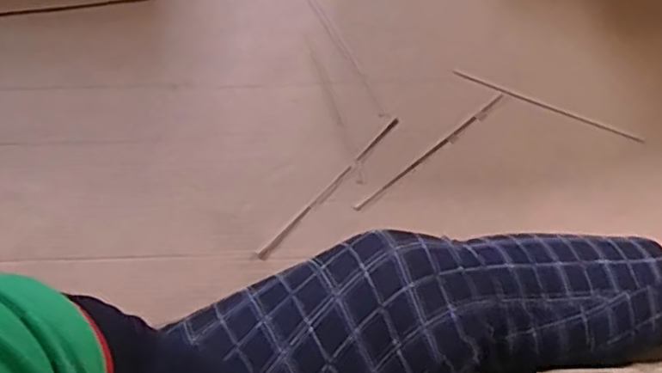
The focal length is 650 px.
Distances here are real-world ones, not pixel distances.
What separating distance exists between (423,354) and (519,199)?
11.16 inches

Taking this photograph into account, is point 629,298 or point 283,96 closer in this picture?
point 629,298

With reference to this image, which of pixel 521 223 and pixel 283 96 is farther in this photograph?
pixel 283 96

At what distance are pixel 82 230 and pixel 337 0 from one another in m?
0.451

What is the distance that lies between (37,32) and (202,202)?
34.3cm

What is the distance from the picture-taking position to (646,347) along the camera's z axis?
24.38 inches

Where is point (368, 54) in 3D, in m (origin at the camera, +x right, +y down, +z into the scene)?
(0.049, -0.172, 0.844)

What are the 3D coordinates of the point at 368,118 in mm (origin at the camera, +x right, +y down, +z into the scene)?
(46, -84, 798)

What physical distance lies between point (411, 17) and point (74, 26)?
1.485ft

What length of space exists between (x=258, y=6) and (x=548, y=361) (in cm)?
58.1

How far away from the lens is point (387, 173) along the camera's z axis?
2.497 ft

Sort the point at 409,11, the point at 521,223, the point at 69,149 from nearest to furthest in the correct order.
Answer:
the point at 521,223, the point at 69,149, the point at 409,11

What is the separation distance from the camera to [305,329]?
0.514 meters

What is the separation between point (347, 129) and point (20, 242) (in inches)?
16.03

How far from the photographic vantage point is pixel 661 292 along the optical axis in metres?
0.601

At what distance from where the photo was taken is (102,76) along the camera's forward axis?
2.739 feet

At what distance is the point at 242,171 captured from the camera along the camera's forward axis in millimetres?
768

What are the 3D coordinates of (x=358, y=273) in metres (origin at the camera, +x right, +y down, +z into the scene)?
(0.022, 0.072, 0.531)

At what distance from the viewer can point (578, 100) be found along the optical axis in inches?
31.30

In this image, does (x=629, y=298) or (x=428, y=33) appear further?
(x=428, y=33)

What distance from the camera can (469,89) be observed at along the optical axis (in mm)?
807

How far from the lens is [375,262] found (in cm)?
53.4

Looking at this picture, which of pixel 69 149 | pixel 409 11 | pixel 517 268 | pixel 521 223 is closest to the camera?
pixel 517 268
